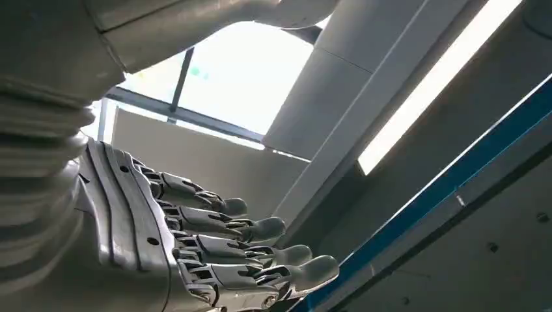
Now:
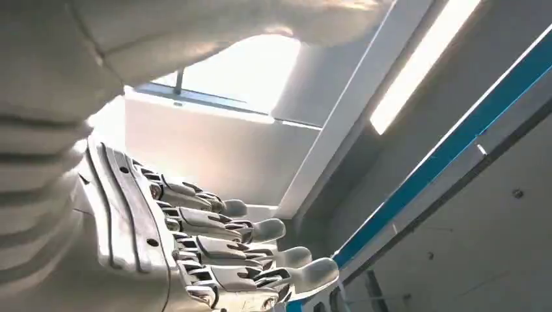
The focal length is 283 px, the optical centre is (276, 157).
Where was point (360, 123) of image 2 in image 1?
[348, 161]
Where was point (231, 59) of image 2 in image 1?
[230, 84]
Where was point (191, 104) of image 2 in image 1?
[185, 122]
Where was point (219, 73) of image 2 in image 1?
[217, 96]
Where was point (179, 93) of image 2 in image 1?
[174, 111]
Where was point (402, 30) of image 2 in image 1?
[395, 78]
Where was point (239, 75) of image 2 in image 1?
[236, 100]
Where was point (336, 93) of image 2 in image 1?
[327, 129]
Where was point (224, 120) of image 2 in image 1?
[215, 142]
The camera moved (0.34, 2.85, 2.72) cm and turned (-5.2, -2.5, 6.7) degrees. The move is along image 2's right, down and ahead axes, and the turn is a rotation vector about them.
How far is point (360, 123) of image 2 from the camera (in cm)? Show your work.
In image 1: (348, 161)
Lens distortion: small
Without the rotation = (348, 161) rotated by (5.2, 2.5, -6.7) degrees = (360, 126)
Parallax in y = 126 - 123 = 3 px, too small to triangulate
Depth ≈ 365.4 cm
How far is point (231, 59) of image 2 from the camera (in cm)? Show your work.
In image 1: (230, 84)
Lens distortion: small
Without the rotation = (230, 84) rotated by (5.2, 2.5, -6.7) degrees = (232, 62)
Parallax in y = 62 - 59 = 3 px, too small to triangulate
Depth ≈ 314.7 cm
